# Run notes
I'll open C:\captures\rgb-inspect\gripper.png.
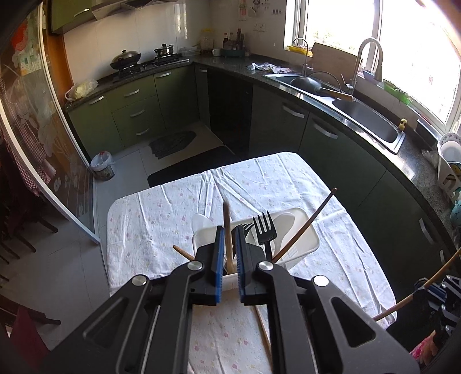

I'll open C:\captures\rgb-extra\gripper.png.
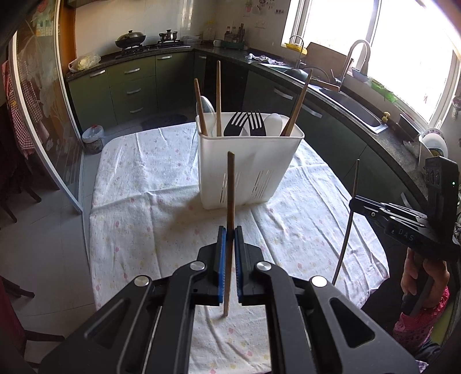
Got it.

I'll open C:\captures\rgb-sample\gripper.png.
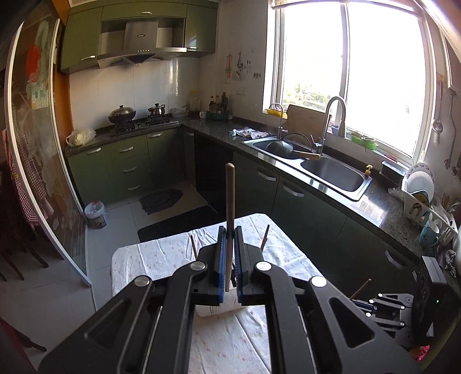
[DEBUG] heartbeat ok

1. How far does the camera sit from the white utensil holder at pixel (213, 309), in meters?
0.317 meters
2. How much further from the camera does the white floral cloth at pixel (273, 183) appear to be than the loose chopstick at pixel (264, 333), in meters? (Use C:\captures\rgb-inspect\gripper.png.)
0.218 meters
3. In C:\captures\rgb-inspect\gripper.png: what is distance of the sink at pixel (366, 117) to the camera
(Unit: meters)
0.715 meters
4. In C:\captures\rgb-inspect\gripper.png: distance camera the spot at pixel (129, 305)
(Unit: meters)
0.050 meters
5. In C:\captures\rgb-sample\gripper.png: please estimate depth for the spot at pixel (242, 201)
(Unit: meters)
1.247 meters
